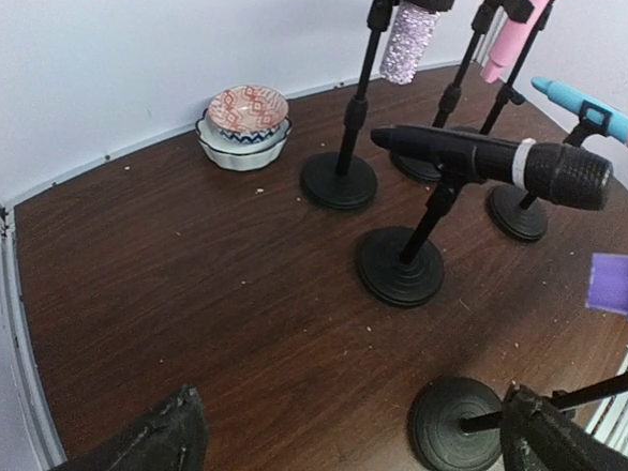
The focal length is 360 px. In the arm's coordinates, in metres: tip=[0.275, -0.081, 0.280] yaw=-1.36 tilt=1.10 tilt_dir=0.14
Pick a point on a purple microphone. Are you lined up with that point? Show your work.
Purple microphone: at (416, 21)
Going straight down, the gripper lands at: (310, 451)
Error right in the picture ~ 0.055 m
Error up in the picture ~ 0.310 m
Picture right, in the arm's axes = (cos(yaw), sin(yaw)) = (cos(-1.36), sin(-1.36)) = (0.209, -0.978)
Picture up, in the arm's axes = (-sin(yaw), cos(yaw)) = (0.978, 0.209)
Move = error right * picture right + error up * picture up = 0.055 * (0.209, -0.978) + 0.310 * (0.978, 0.209) = (0.315, 0.011) m
Goal = tip + move = (0.275, -0.081) + (0.315, 0.011) = (0.590, -0.070) m
Length of the move = sqrt(0.315**2 + 0.011**2) = 0.315 m
Lined up (within 0.02 m)? 0.315 >= 0.02, so no
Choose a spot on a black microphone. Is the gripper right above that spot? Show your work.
Black microphone: at (568, 176)
Going straight down, the gripper lands at: (310, 451)
Error right in the picture ~ 0.147 m
Error up in the picture ~ 0.141 m
Picture right, in the arm's axes = (cos(yaw), sin(yaw)) = (cos(-1.36), sin(-1.36)) = (0.209, -0.978)
Picture up, in the arm's axes = (-sin(yaw), cos(yaw)) = (0.978, 0.209)
Move = error right * picture right + error up * picture up = 0.147 * (0.209, -0.978) + 0.141 * (0.978, 0.209) = (0.169, -0.114) m
Goal = tip + move = (0.275, -0.081) + (0.169, -0.114) = (0.444, -0.195) m
Length of the move = sqrt(0.169**2 + (-0.114)**2) = 0.204 m
Lined up (within 0.02 m)? 0.204 >= 0.02, so no
